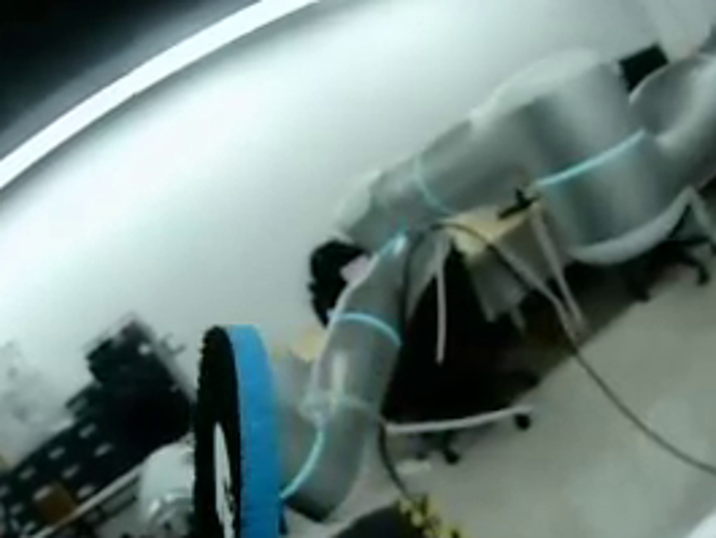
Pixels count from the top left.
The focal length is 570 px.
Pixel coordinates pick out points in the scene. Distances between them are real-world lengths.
the point at (x=684, y=28) to the point at (x=252, y=312) straight line ... 4.22 m
camera-to-point at (x=252, y=312) distance ... 3.32 m
distance camera to the point at (x=174, y=152) ... 3.27 m
deeper of the point at (x=547, y=350) and the point at (x=112, y=444) ... the point at (x=547, y=350)
